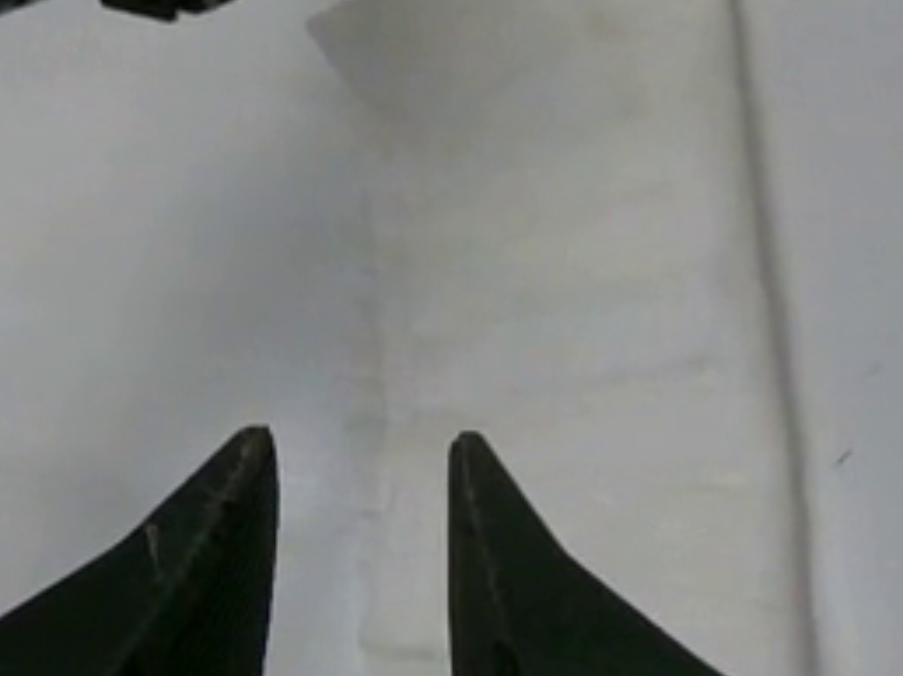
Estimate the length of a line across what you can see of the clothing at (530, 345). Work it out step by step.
True size ≈ 18.3 cm
Opposite edges: (374, 358), (782, 325)
Apparent size = √((782 − 374)² + (358 − 325)²) = 409 px
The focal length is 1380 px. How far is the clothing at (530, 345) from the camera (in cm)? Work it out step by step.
Depth = focal length × true size / apparent size = 1380 × 18.3 / 409 = 61.7 cm
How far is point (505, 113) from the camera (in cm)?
64.6
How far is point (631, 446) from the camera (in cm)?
57.5
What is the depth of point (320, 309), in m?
0.658
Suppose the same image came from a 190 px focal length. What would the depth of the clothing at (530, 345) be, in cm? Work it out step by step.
Depth = focal length × true size / apparent size = 190 × 18.3 / 409 = 8.5 cm
